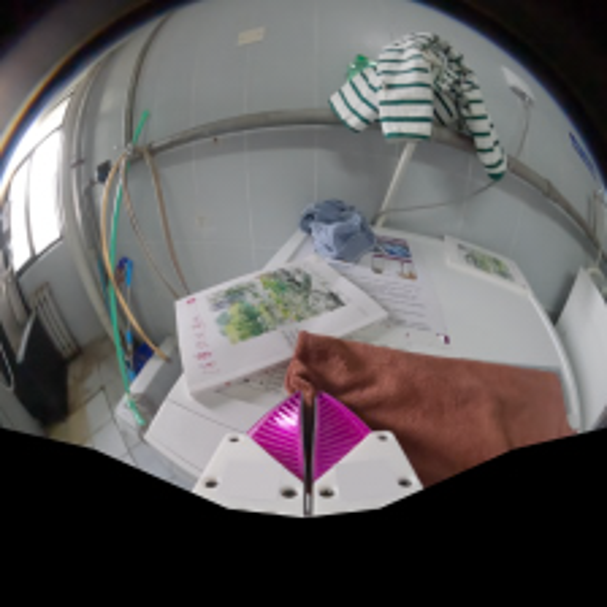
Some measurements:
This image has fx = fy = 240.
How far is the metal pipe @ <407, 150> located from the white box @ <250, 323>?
42.8 cm.
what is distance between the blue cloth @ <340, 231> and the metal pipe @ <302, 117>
28.5 cm.
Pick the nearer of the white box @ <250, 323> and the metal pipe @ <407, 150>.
The white box.
